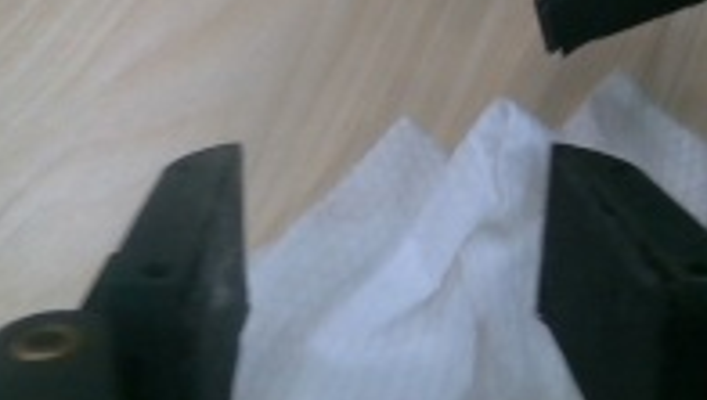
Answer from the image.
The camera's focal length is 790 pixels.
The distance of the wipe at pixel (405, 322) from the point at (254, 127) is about 5.6 cm.
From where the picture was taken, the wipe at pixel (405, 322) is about 15.8 cm away.
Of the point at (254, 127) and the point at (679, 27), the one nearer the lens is the point at (254, 127).
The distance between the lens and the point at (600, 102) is 20.2 cm.
